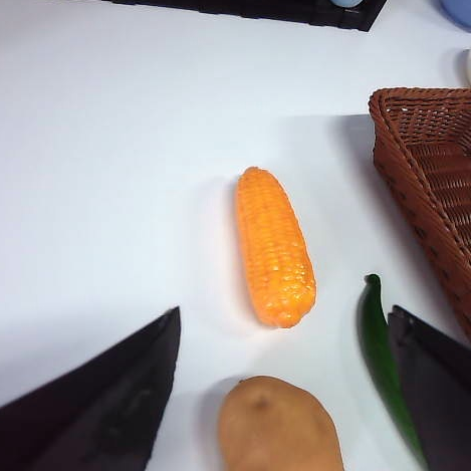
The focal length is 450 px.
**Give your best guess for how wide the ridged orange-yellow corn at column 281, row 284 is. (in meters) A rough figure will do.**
~0.05 meters.

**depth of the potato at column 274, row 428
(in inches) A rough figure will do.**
~10 inches.

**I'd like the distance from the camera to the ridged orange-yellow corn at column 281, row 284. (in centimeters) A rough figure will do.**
~30 centimeters.

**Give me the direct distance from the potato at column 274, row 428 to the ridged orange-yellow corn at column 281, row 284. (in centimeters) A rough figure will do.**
~9 centimeters.

